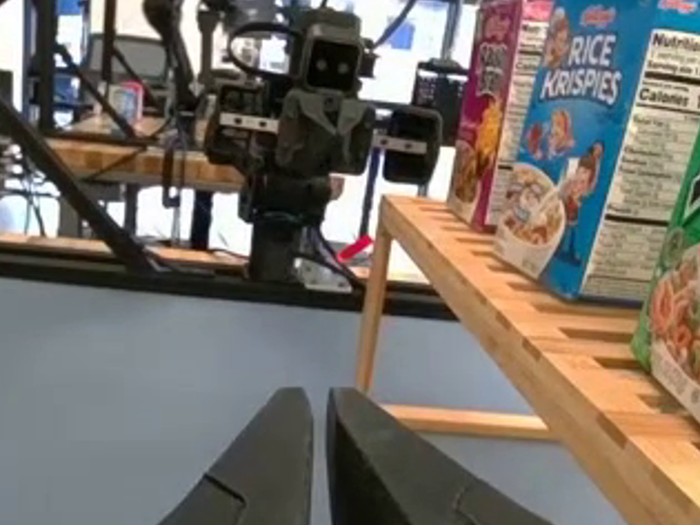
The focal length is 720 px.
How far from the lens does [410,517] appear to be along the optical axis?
0.229 ft

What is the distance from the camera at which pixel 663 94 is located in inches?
12.22

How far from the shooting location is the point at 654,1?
30.7cm

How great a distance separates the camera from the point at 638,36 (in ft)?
1.026
